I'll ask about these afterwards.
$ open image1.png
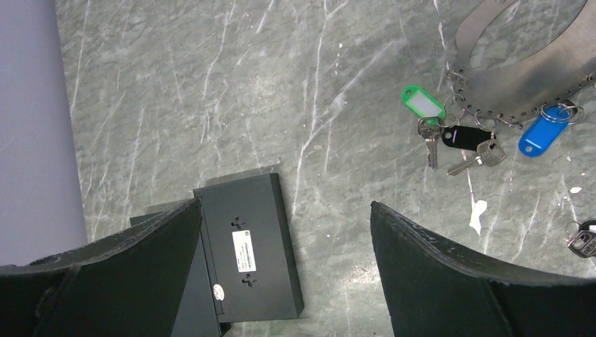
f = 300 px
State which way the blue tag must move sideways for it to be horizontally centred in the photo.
left
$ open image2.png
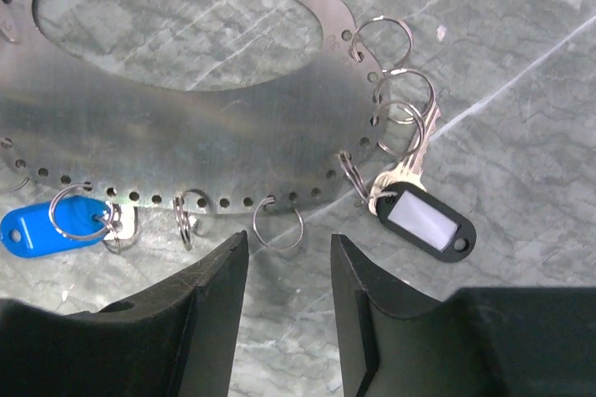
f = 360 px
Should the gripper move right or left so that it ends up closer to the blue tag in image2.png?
left
